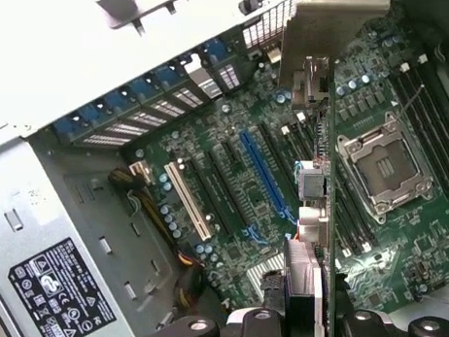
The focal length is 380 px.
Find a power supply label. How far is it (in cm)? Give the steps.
Location: (53, 283)
Edges: (38, 255), (84, 336)
Size in pixels = sqrt((84 - 38)**2 + (336 - 255)**2) = 93 px
Actual size ~ 6.3 cm
Depth = focal length * actual size / size in pixels = 380 * 6.3 / 93 = 25.7 cm
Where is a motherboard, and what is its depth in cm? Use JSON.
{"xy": [222, 166], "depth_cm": 39.7}
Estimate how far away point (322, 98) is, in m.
0.131
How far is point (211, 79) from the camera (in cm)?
31.9
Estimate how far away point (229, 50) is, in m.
0.285
